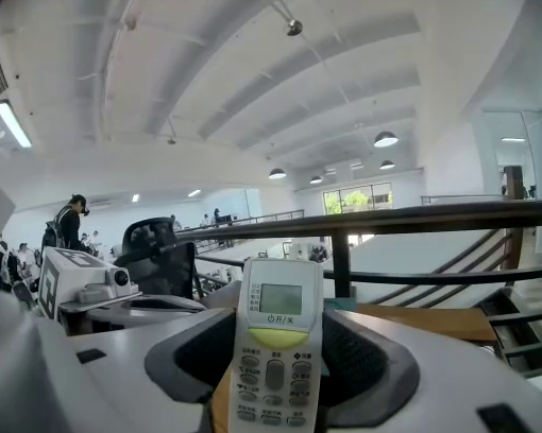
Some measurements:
Work out how far the remote seen at column 276, row 354 is from the surface at column 331, row 360.
3.6 cm
Compute the depth of the surface at column 404, row 120 in camera coordinates.
326.9 cm
In this picture, how far from the camera is the remote seen at column 276, row 354?
8.1 cm
